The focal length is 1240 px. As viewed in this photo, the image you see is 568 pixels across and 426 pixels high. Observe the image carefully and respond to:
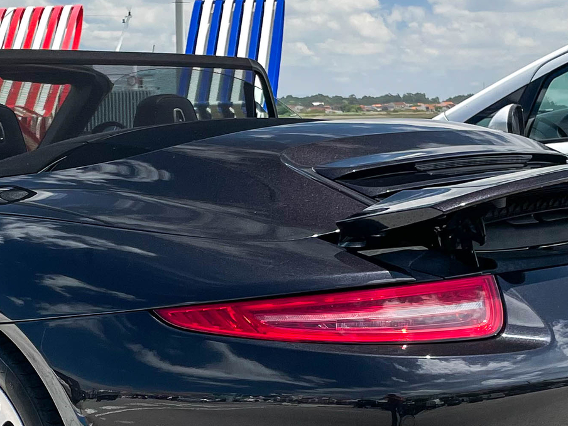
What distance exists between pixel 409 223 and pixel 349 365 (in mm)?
275

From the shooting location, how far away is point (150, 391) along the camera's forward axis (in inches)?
83.4

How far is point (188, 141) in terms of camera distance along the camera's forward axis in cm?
267

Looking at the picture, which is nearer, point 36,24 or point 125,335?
point 125,335

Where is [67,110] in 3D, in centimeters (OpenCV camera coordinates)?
(-55, -26, 313)

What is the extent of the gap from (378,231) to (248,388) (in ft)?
1.15

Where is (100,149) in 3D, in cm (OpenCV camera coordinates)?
(-40, -14, 273)

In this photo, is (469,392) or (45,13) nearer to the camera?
(469,392)

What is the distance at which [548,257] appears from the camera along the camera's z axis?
91.2 inches

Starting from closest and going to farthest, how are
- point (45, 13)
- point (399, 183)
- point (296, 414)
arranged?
point (296, 414) → point (399, 183) → point (45, 13)

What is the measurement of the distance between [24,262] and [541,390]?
3.20 ft

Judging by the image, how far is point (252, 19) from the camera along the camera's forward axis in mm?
11880

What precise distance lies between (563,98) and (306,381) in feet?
10.6

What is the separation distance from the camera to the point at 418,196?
2.34 meters

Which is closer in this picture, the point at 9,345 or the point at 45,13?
the point at 9,345

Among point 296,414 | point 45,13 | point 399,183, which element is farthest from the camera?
point 45,13

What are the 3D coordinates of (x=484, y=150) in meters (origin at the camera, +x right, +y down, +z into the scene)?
(0.43, -0.13, 2.76)

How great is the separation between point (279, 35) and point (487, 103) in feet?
22.0

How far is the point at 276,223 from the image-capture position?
2258 millimetres

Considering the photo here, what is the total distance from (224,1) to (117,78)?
9074 mm

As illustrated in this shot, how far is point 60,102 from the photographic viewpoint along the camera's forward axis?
313 centimetres

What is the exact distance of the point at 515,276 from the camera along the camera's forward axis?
2220 mm

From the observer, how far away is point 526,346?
2.12 metres
